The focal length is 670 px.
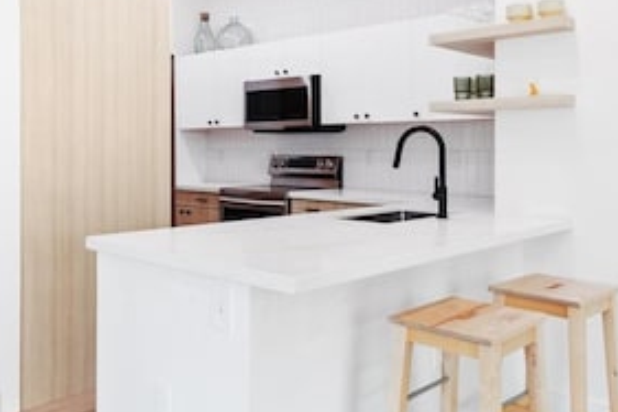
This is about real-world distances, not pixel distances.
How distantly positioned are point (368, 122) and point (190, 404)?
283cm

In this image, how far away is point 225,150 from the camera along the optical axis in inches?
236

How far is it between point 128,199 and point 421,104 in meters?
1.87

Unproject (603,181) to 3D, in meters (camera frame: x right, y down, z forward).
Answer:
(1.23, -0.11, 2.79)

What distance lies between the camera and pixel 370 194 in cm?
460

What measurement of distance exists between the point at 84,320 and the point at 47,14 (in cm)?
151

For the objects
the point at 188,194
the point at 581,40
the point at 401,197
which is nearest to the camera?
the point at 581,40

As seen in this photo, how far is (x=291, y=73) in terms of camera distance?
4915mm

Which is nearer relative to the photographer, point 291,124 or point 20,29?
point 20,29

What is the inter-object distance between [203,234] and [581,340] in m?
1.28

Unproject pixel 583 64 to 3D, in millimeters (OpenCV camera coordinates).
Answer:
(1170, -604, 2809)

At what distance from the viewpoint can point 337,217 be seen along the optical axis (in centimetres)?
288

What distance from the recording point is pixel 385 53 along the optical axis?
14.2ft

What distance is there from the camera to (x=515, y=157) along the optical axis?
10.00ft

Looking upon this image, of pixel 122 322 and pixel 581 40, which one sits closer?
pixel 122 322

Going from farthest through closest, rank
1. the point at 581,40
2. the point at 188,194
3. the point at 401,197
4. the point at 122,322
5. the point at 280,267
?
the point at 188,194
the point at 401,197
the point at 581,40
the point at 122,322
the point at 280,267

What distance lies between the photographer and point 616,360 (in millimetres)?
2419

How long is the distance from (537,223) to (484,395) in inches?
46.4

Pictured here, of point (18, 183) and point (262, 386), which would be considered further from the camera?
point (18, 183)

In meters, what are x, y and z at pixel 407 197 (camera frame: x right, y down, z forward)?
(0.66, -0.07, 4.44)

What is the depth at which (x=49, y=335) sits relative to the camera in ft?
10.7

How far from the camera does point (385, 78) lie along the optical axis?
4.34 metres

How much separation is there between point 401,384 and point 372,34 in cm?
296
